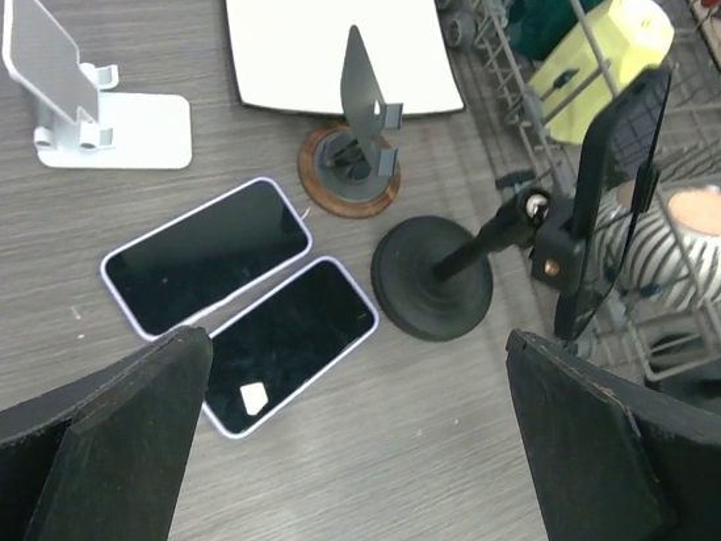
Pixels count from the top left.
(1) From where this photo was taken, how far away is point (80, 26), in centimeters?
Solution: 43.0 cm from the camera.
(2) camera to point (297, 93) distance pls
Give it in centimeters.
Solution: Its depth is about 45.2 cm.
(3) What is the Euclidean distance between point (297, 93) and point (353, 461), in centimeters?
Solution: Roughly 31.1 cm in a straight line.
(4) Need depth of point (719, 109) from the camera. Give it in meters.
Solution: I'd estimate 0.588 m.
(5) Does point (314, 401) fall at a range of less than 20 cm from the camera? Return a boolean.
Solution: false
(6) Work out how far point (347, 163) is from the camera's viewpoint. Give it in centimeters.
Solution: 44.8 cm or so.
